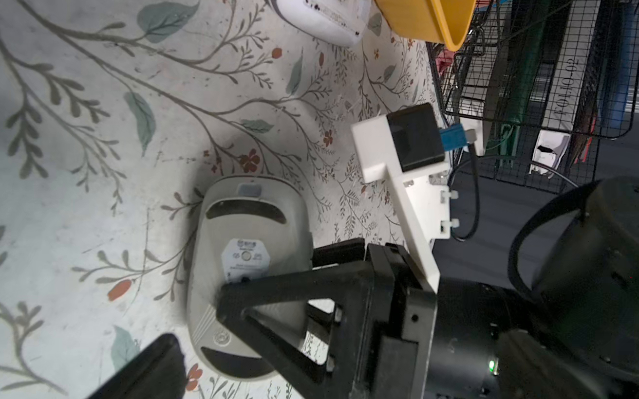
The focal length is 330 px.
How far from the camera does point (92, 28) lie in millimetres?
123

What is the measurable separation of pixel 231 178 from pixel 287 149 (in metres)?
0.068

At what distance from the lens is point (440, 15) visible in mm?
242

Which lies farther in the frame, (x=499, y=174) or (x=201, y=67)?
(x=499, y=174)

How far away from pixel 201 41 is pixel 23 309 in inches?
4.96

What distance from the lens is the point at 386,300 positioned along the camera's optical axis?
150 mm

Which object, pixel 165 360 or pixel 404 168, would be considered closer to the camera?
pixel 165 360

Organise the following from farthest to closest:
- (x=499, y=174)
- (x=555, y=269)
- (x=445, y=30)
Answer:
(x=499, y=174) → (x=445, y=30) → (x=555, y=269)

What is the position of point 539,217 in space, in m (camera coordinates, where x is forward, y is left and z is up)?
(0.167, -0.116, -0.008)

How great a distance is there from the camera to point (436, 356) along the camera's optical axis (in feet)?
0.534

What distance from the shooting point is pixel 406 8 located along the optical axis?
0.832 feet

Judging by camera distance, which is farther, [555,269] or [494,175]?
[494,175]

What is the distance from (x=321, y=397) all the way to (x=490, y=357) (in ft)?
0.268

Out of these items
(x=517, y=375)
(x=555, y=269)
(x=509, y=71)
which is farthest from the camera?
(x=509, y=71)

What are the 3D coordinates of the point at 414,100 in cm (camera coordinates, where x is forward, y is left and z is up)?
(42.2, -12.8, 12.5)

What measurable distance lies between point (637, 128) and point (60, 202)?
99.3cm

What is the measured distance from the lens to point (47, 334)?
145mm

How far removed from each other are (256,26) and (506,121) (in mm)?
477

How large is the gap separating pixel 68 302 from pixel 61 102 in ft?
0.256

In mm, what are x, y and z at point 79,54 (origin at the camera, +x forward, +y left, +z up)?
(123, 89, 51)

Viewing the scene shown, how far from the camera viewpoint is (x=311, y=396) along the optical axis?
15.6cm

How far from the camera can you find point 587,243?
0.132 metres

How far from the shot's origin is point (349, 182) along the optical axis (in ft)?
1.085
